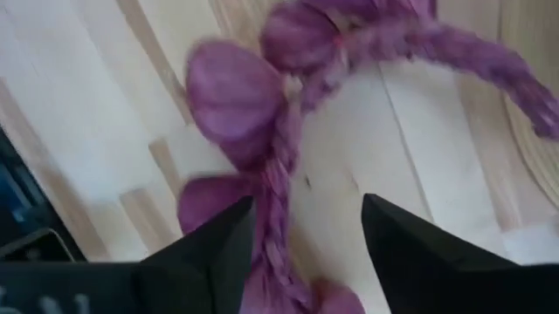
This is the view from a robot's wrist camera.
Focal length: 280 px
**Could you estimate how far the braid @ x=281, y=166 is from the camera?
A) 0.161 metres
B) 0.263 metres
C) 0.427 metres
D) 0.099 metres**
A

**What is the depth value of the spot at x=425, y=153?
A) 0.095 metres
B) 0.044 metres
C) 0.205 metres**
C

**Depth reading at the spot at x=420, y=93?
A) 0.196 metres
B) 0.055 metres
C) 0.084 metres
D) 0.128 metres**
A

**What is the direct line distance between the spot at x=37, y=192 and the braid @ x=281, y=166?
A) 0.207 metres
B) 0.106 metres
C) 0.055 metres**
A

